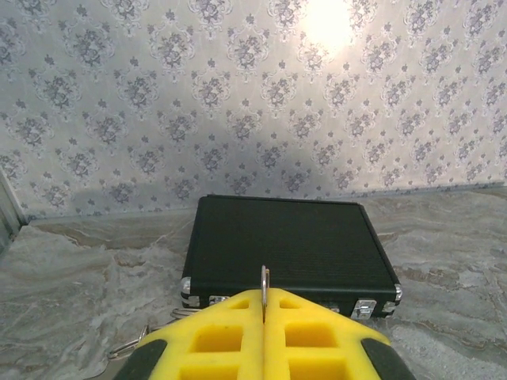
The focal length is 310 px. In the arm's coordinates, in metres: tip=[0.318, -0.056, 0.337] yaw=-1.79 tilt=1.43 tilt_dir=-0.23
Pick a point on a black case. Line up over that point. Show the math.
Black case: pixel (289, 246)
Spot straight below the gripper: below the picture
Offset right in the picture ~ 0.062 m
Offset up in the picture ~ 0.284 m
Picture right, in the arm's axes = (cos(yaw), sin(yaw)) = (cos(-1.79), sin(-1.79)) = (-0.217, -0.976)
Picture up, in the arm's axes = (-sin(yaw), cos(yaw)) = (0.976, -0.217)
Move = offset right * picture right + offset up * picture up = 0.062 * (-0.217, -0.976) + 0.284 * (0.976, -0.217) = (0.264, -0.122) m
New position = tip + move = (0.318, -0.056) + (0.264, -0.122) = (0.582, -0.178) m
Distance to move = sqrt(0.264**2 + (-0.122)**2) = 0.291 m
Lined up before the move (within 0.02 m)? 0.291 >= 0.02, so no
